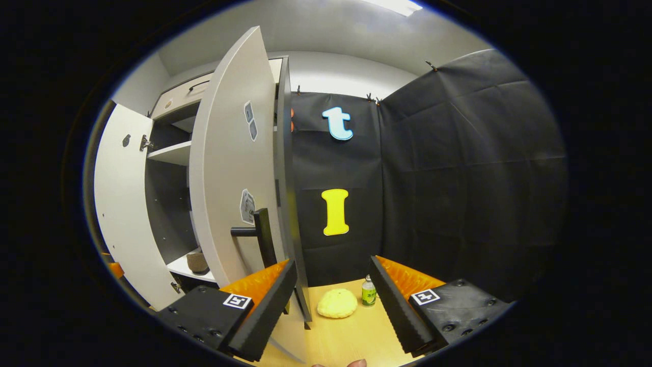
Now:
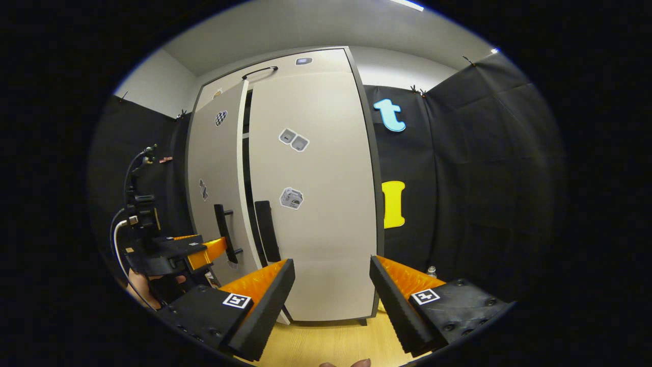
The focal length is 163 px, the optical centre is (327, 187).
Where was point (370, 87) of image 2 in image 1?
[323, 95]
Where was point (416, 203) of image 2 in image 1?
[361, 211]
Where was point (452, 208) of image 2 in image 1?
[398, 216]
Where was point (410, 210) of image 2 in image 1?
[354, 217]
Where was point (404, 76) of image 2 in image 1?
[362, 83]
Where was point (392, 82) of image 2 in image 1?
[348, 90]
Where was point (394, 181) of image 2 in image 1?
[337, 189]
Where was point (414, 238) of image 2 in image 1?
[361, 246]
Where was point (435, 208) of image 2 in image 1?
[382, 216]
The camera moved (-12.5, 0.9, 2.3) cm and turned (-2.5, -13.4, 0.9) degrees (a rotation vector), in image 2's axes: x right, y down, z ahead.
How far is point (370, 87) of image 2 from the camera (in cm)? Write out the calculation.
Match in image 1: (323, 95)
Lens distortion: too large to triangulate
Estimated depth ≈ 98.3 cm
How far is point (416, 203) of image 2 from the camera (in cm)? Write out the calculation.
Match in image 1: (361, 211)
Lens distortion: too large to triangulate
Estimated depth ≈ 98.8 cm
